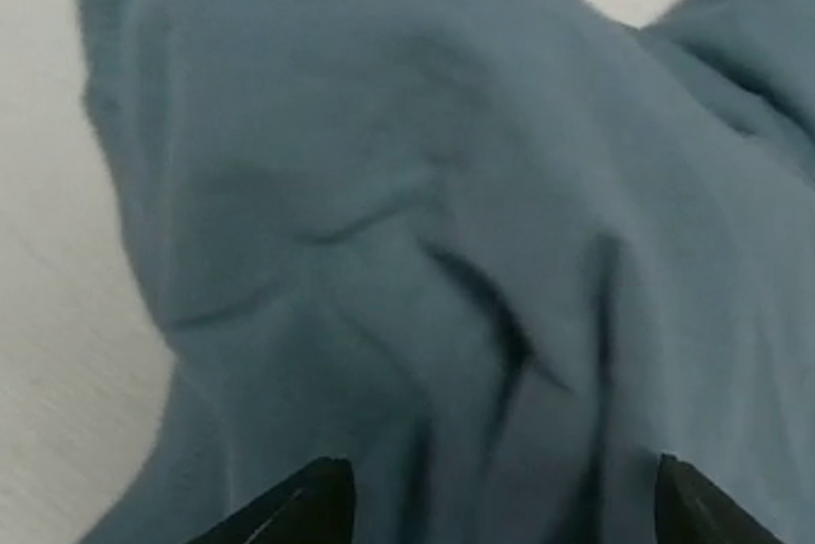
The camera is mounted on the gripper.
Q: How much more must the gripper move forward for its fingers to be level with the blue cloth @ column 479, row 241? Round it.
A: 3 cm along the approach axis.
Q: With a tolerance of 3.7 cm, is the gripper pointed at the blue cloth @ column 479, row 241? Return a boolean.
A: True
